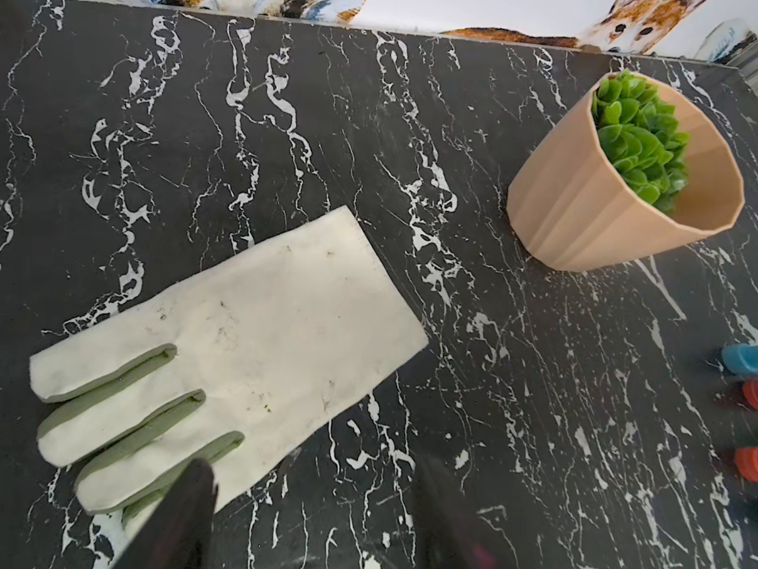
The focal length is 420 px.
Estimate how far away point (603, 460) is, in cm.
34.0
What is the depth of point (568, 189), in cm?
32.8
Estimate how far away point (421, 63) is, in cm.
47.4
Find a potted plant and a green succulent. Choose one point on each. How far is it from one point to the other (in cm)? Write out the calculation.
Potted plant: pixel (626, 186), depth ≈ 28.7 cm
Green succulent: pixel (642, 142), depth ≈ 30.8 cm
Offset across the image ≈ 4.3 cm
Depth offset = 30.8 - 28.7 = 2.1 cm
Total distance = √(offset across the image² + depth offset²) = √(4.3² + 2.1²) = 4.8 cm
